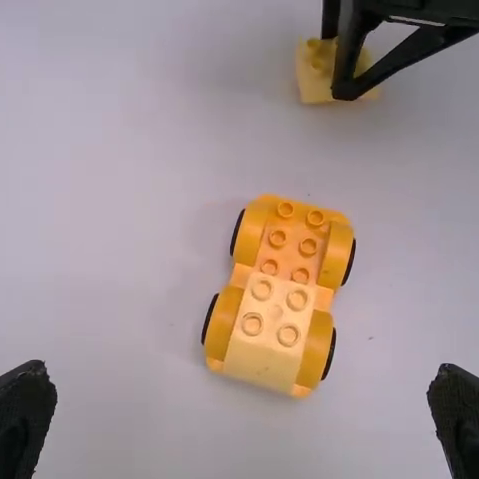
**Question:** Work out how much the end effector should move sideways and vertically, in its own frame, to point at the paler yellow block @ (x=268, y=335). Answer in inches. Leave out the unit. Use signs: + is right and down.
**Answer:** (0.5, 1.5)

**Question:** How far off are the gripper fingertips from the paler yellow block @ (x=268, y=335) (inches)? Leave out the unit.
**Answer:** 3.0

